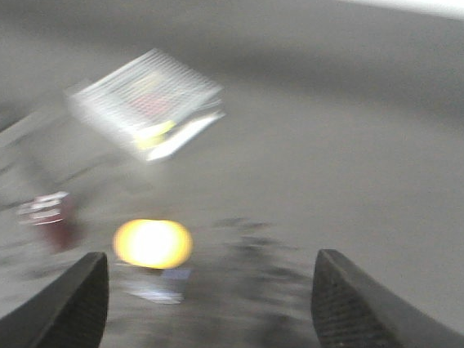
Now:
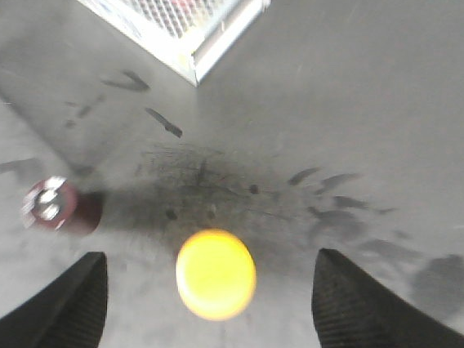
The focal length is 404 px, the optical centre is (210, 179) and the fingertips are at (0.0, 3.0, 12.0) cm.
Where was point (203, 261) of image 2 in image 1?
[150, 238]
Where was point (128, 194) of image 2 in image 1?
[96, 228]
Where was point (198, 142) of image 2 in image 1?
[156, 198]
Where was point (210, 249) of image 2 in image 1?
[157, 231]
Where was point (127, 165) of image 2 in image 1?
[98, 209]
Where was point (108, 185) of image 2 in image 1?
[81, 221]
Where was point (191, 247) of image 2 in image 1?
[142, 229]
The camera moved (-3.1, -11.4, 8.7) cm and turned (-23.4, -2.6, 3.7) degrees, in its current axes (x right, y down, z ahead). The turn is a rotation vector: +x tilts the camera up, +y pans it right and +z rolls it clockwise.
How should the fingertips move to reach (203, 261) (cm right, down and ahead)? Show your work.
Match in image 1: (150, 238)
Lens distortion: small
Corrected for the turn = (150, 238) rotated by (23.4, 2.6, -3.7) degrees = (166, 74)
Parallax in y = 74 - 261 = -187 px
Pixels from centre = 74 - 179 = -105 px
Depth = (focal length * move down - pixels from centre * move ahead) / parallax = (404 * (-11.4) - (-105) * 8.7) / (-187) = (-4605.6 - (-913.5)) / (-187) = -3692.1 / (-187) = 19.7 cm
Right of the camera = (x - centre x) * depth / focal length = (203 - 210) * 19.7 / 404 = -0.3 cm
Down from the camera = (y - centre y) * depth / focal length = (261 - 179) * 19.7 / 404 = 4.0 cm
From the fingertips = (right, down, depth) - fingertips = (-0.3, 4.0, 19.7) - (0.0, 3.0, 12.0) = (-0.3, 1.0, 7.7) cm
Is that point where the fingertips would close? no
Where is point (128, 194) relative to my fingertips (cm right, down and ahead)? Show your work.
Match in image 1: (96, 228)
Lens distortion: small
Corrected for the turn = (96, 228) rotated by (23.4, 2.6, -3.7) degrees = (111, 67)
Parallax in y = 67 - 194 = -127 px
Pixels from centre = 67 - 179 = -112 px
Depth = (focal length * move down - pixels from centre * move ahead) / parallax = (404 * (-11.4) - (-112) * 8.7) / (-127) = (-4605.6 - (-974.4)) / (-127) = -3631.2 / (-127) = 28.6 cm
Right of the camera = (x - centre x) * depth / focal length = (128 - 210) * 28.6 / 404 = -5.8 cm
Down from the camera = (y - centre y) * depth / focal length = (194 - 179) * 28.6 / 404 = 1.1 cm
From the fingertips = (right, down, depth) - fingertips = (-5.8, 1.1, 28.6) - (0.0, 3.0, 12.0) = (-5.8, -1.9, 16.6) cm
Is that point where the fingertips would close? no
